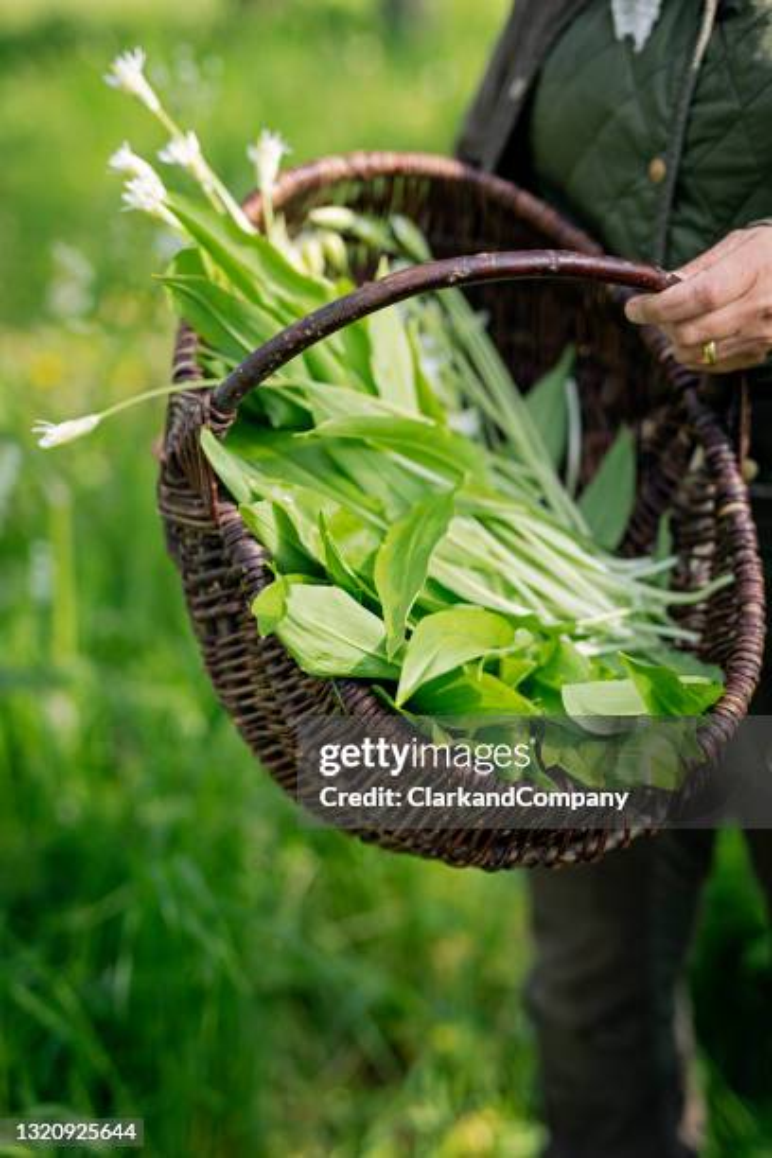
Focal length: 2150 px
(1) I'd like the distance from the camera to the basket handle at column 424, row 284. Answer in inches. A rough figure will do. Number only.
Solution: 49
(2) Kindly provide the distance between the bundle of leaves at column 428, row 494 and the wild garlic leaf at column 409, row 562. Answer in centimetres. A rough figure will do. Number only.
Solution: 14
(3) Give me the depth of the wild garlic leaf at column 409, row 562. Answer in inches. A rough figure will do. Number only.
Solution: 51
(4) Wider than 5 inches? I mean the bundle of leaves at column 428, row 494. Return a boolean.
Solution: True
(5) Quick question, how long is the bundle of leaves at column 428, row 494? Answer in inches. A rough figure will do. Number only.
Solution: 18
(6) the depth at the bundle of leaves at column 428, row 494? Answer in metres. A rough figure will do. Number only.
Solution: 1.42
